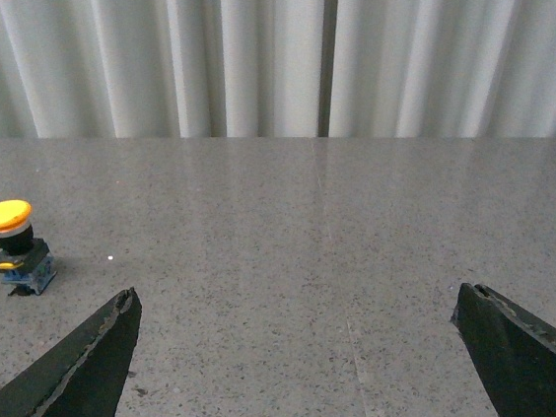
Prompt: Determine whether the yellow cap at <3, 216> is positioned to the right of the gripper in the frame.
Response: no

Prompt: Is the yellow cap at <3, 216> beyond where the jaws end up after a 39cm advance along their pointing direction?
Response: no

